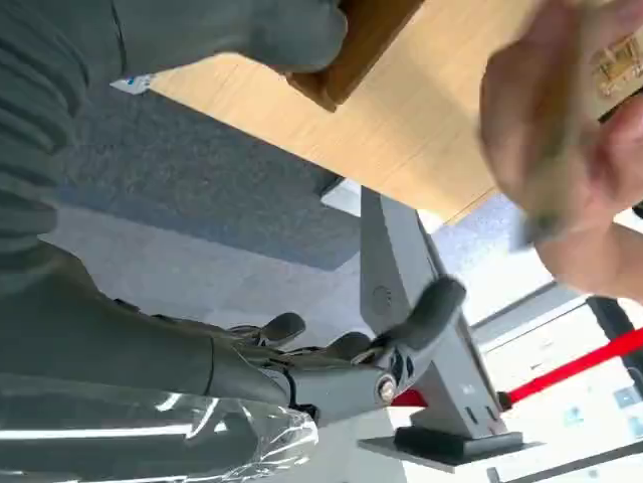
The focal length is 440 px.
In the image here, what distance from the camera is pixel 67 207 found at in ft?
5.027

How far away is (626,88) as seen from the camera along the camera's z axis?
504mm

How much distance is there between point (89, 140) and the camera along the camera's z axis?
1.320 m

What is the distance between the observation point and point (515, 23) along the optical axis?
1.323 feet

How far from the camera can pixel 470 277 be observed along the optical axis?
8.279 feet
